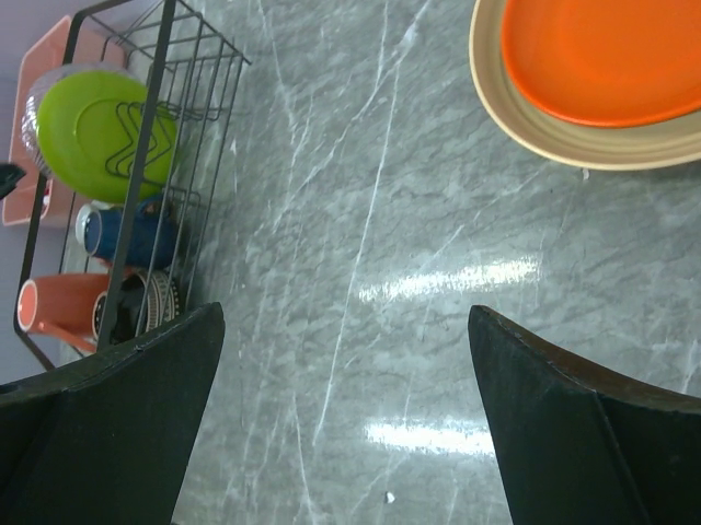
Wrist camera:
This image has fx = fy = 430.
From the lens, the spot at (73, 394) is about 7 centimeters away.
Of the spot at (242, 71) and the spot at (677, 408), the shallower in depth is the spot at (677, 408).
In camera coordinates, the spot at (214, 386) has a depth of 46 centimeters.
